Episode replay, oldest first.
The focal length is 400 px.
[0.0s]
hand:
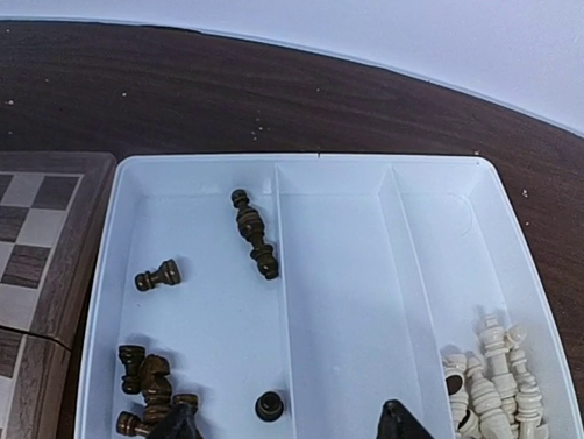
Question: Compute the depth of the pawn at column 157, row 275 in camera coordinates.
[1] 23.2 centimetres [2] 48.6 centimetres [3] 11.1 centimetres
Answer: [1] 23.2 centimetres

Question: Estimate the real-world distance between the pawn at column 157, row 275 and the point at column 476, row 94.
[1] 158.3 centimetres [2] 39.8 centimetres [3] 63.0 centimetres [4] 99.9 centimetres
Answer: [2] 39.8 centimetres

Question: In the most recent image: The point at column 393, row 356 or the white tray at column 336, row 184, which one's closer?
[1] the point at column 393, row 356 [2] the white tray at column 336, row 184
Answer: [1] the point at column 393, row 356

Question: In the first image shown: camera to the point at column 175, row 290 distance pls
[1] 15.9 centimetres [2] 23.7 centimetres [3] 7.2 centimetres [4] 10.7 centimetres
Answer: [2] 23.7 centimetres

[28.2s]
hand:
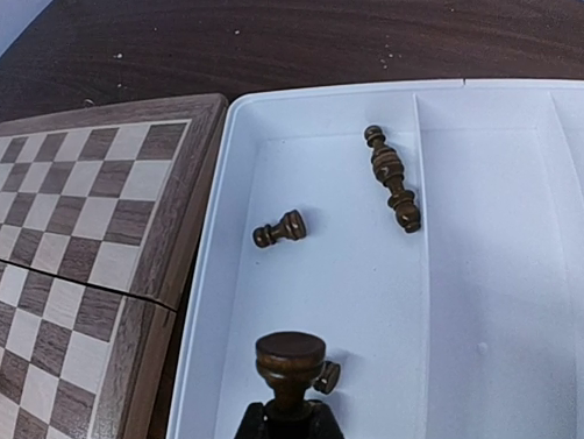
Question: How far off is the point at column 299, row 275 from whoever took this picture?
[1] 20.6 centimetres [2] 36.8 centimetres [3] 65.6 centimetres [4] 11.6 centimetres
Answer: [1] 20.6 centimetres

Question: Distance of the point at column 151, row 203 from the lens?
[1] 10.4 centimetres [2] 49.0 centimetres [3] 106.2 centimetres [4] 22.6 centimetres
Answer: [4] 22.6 centimetres

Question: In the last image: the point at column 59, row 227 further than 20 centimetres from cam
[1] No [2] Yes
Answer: [2] Yes

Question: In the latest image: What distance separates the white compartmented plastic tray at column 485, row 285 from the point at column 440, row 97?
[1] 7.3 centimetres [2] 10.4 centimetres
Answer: [2] 10.4 centimetres

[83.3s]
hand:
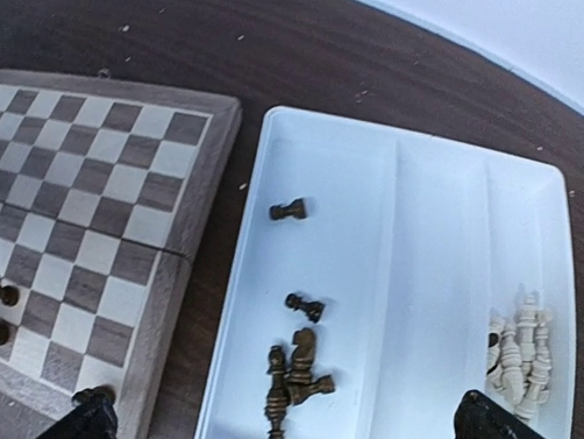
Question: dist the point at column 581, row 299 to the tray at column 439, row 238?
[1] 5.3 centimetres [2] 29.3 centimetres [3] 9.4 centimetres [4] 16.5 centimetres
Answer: [4] 16.5 centimetres

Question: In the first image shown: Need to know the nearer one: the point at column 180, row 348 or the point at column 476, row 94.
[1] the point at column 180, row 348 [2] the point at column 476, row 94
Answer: [1] the point at column 180, row 348

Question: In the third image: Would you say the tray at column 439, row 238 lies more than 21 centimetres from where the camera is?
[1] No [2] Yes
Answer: [2] Yes

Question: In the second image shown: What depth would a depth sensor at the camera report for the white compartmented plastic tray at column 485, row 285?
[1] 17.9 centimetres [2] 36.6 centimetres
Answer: [1] 17.9 centimetres

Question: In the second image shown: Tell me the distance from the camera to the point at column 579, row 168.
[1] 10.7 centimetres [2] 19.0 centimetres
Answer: [2] 19.0 centimetres

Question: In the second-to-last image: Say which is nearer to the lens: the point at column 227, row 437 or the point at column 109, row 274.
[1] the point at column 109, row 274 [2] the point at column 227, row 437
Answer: [2] the point at column 227, row 437

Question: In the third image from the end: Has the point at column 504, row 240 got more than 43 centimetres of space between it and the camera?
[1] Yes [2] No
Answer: [2] No

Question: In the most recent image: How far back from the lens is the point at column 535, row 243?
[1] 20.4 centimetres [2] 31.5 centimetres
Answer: [2] 31.5 centimetres

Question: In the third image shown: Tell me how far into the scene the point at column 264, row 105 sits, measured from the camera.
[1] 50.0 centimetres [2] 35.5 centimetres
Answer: [2] 35.5 centimetres

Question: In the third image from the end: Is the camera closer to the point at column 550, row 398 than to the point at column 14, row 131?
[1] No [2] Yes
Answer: [2] Yes

